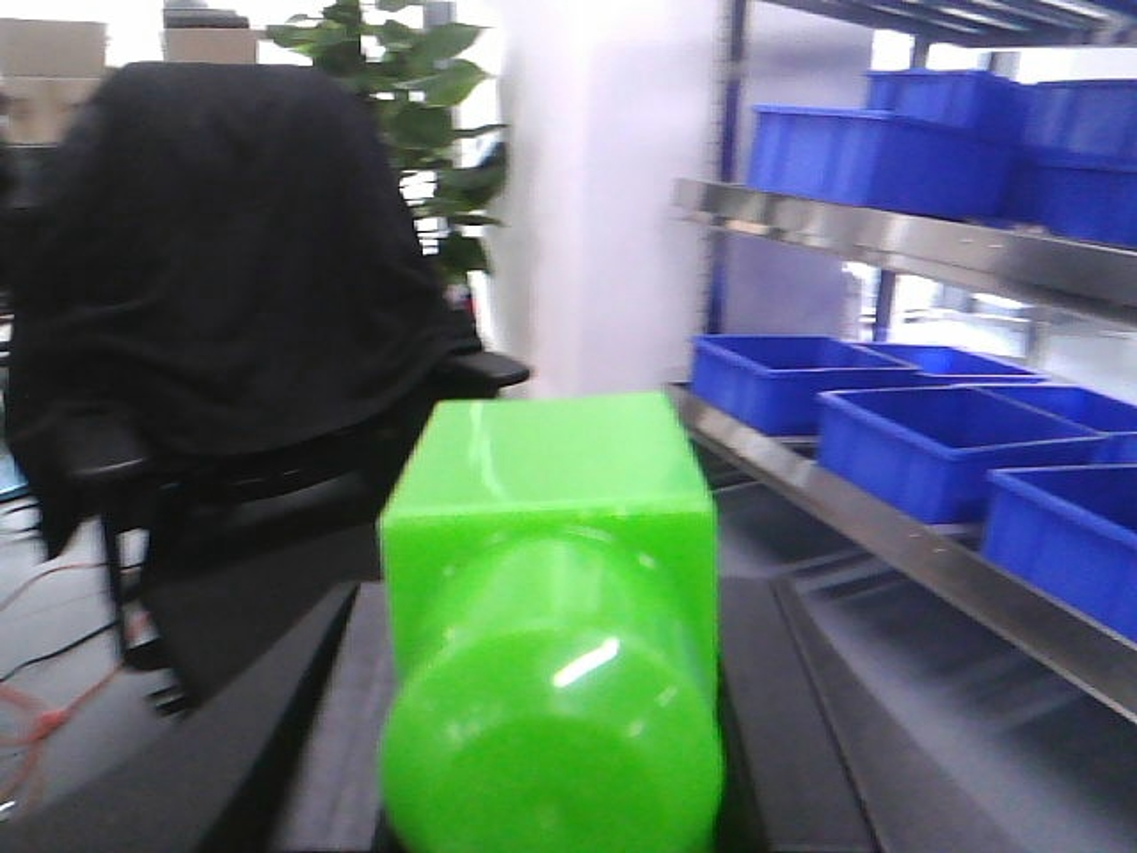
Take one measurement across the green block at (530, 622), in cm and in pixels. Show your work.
Actual size ≈ 3.2 cm
Edges: (390, 624), (719, 621)
Size in pixels = √((719 − 390)² + (624 − 621)²) = 329 px
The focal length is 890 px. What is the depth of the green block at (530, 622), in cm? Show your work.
Depth = focal length × actual size / size in pixels = 890 × 3.2 / 329 = 8.7 cm
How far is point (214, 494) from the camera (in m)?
1.368
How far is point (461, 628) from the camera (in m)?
0.079
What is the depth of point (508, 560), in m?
0.085
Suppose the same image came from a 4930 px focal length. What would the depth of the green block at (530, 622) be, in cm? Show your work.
Depth = focal length × actual size / size in pixels = 4930 × 3.2 / 329 = 48.0 cm
